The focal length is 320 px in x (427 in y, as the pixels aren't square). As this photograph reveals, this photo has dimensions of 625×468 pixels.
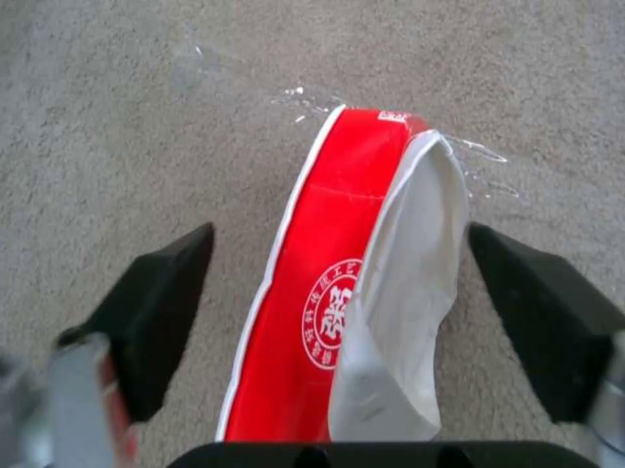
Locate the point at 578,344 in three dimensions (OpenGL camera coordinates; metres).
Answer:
(0.063, -0.019, -0.074)

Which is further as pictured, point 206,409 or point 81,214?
point 81,214

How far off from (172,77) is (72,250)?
0.11 m

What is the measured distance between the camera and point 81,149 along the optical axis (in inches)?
8.49

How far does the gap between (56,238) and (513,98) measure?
0.957 ft

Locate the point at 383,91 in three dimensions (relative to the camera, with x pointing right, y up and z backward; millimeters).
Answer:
(45, 69, -201)

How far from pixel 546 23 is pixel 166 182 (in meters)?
0.26

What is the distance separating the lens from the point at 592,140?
0.581ft

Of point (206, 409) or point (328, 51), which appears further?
point (328, 51)

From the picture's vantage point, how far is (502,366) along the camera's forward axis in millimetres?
149

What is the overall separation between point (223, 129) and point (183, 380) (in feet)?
0.39

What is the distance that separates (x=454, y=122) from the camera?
0.620ft

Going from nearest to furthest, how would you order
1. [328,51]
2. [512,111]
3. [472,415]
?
[472,415] → [512,111] → [328,51]

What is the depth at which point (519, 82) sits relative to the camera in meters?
0.19

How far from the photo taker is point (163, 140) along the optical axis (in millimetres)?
212

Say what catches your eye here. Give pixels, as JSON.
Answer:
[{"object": "cup", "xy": [325, 261]}]

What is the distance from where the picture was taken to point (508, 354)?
15.0cm

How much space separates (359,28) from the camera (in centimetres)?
21.7
